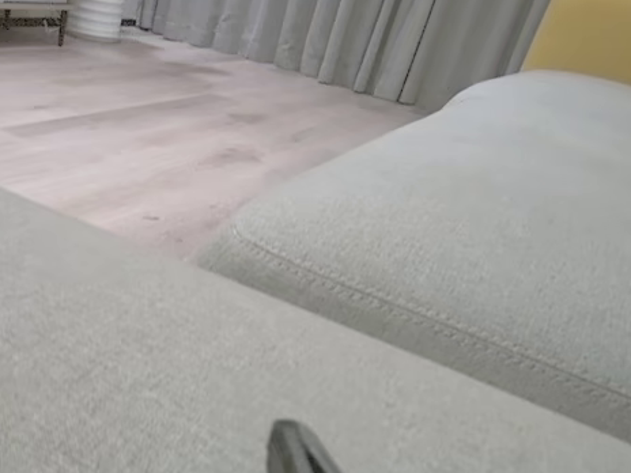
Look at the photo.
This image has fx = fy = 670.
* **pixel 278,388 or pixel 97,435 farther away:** pixel 278,388
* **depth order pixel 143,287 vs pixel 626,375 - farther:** pixel 626,375
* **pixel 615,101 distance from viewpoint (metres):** 1.766
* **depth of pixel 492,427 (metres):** 0.248
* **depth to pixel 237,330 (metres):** 0.254
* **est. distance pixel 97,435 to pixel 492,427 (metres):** 0.145
